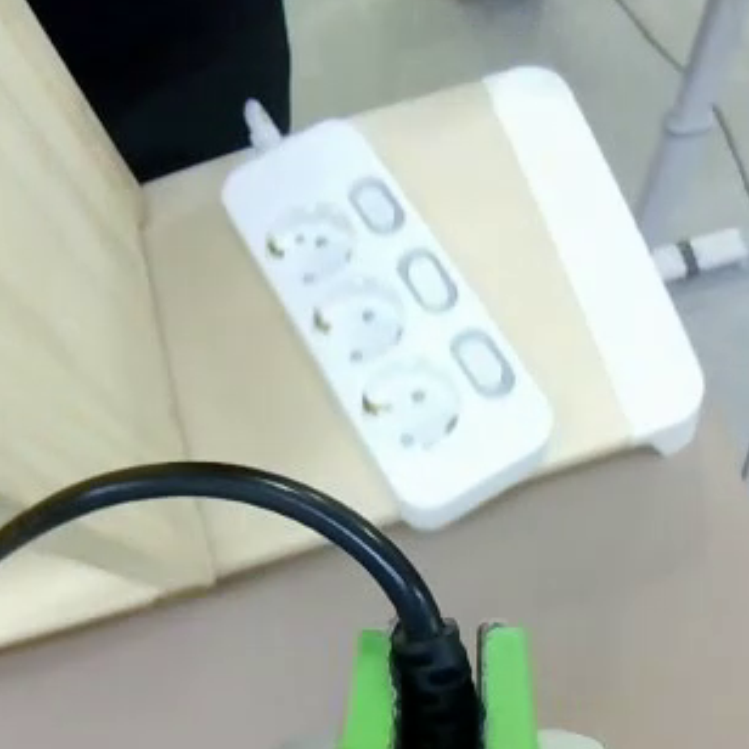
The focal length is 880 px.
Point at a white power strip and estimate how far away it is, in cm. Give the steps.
Position in the image: (446, 409)
Endpoints: (309, 351), (452, 268)
Apparent span = sqrt((452 - 309)^2 + (351 - 268)^2) = 165 px
Physical span ≈ 6.7 cm
Depth = focal length * physical span / apparent span = 880 * 6.7 / 165 = 35.7 cm
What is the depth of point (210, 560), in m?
0.36
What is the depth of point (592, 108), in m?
1.55
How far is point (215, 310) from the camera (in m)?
0.40
